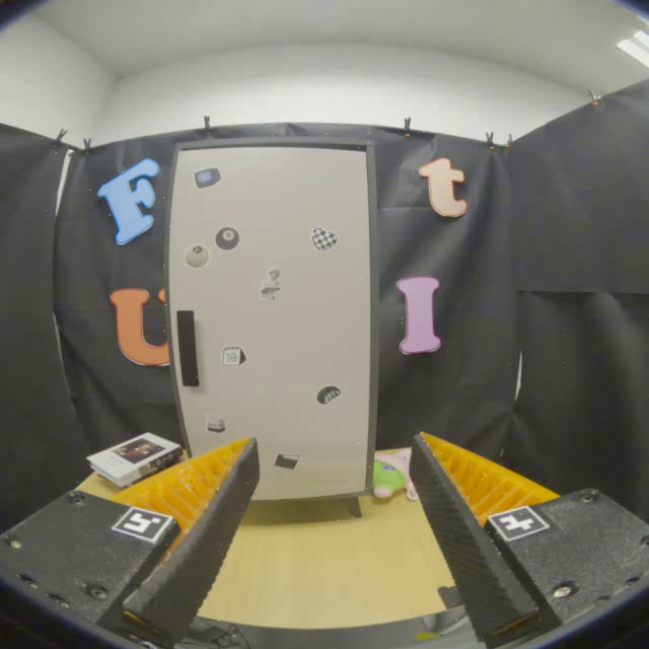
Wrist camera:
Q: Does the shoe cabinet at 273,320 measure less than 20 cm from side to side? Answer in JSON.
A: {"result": false}
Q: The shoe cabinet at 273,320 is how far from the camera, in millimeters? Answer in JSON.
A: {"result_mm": 576}
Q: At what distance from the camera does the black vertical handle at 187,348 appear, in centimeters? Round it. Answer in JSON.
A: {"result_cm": 56}
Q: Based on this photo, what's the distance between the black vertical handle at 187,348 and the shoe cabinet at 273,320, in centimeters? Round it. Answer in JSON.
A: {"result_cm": 17}
